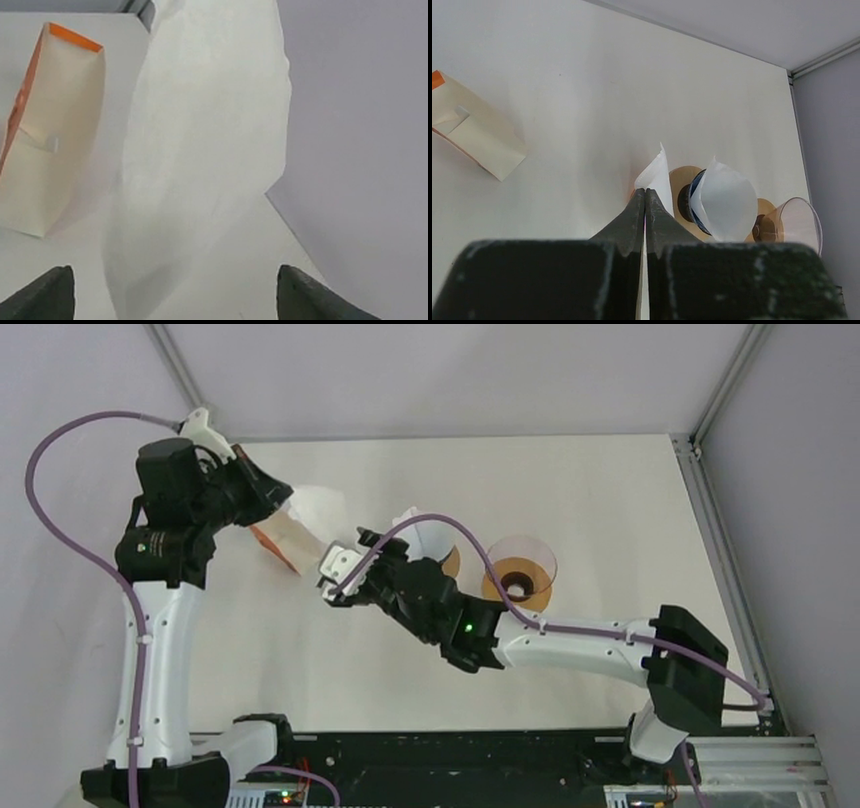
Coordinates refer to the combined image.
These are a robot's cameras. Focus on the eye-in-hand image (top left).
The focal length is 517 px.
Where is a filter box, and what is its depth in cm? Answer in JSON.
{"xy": [43, 132], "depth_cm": 42.6}
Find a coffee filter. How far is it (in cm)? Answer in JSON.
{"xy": [204, 125], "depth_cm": 18.6}
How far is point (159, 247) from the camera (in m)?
0.195
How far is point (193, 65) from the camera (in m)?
0.175
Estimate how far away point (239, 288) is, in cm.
57.7
